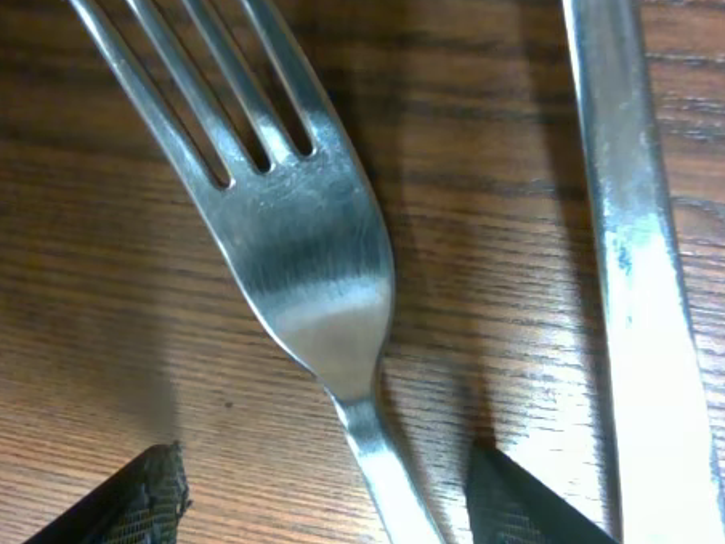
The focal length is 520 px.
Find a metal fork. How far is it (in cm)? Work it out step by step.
Pixel: (294, 220)
Opposite edges: (244, 294), (379, 214)
Size in pixels = √((379 − 244)² + (294 − 214)²) = 157 px
True size ≈ 2.6 cm
Distance from the camera = focal length × true size / size in pixels = 520 × 2.6 / 157 = 8.6 cm
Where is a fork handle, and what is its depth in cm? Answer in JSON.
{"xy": [417, 543], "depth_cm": 10.4}
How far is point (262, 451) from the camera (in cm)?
10.4
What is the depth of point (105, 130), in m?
0.085
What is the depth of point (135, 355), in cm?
10.0
